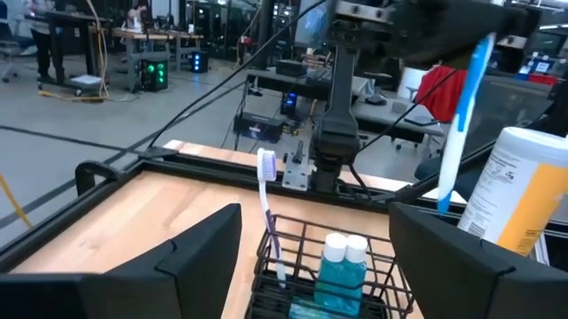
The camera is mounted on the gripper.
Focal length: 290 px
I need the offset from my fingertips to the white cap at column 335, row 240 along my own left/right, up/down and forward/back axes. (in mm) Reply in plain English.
41 millimetres to the right, 123 millimetres down and 157 millimetres forward from the fingertips.

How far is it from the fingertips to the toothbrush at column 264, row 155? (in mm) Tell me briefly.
Estimated at 152 millimetres.

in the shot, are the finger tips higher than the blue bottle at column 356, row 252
Yes.

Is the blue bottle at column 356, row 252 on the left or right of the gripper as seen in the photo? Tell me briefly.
Should be right.

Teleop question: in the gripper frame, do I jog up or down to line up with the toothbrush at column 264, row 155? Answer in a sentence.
For pointing at the toothbrush at column 264, row 155, the required vertical shift in the gripper frame is down.

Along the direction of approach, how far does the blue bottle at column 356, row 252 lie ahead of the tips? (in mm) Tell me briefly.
Close to 148 millimetres.

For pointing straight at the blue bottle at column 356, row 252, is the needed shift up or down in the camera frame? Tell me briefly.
Down from the camera's view.

